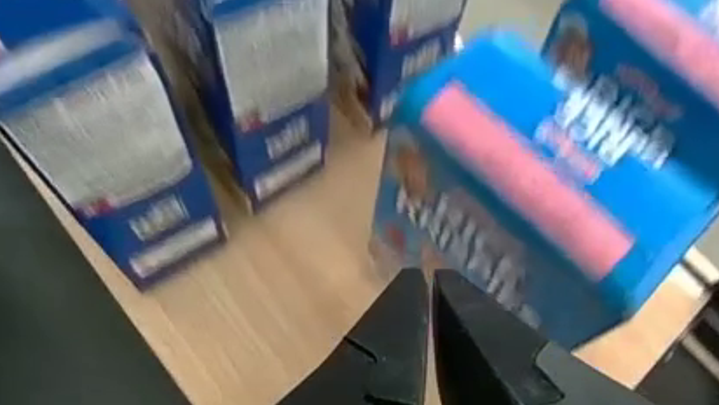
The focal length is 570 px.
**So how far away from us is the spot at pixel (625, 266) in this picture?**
about 11.6 centimeters

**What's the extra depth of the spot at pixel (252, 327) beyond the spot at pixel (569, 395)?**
about 16.8 centimeters

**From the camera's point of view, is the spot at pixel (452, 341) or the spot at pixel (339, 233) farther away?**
the spot at pixel (339, 233)

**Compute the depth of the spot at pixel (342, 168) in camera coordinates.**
about 26.3 centimeters

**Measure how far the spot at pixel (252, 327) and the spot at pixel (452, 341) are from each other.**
about 15.8 centimeters

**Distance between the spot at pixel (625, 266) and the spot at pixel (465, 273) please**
about 5.1 centimeters

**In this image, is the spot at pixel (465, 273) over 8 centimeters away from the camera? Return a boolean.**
true

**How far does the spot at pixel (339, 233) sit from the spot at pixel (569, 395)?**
about 19.2 centimeters

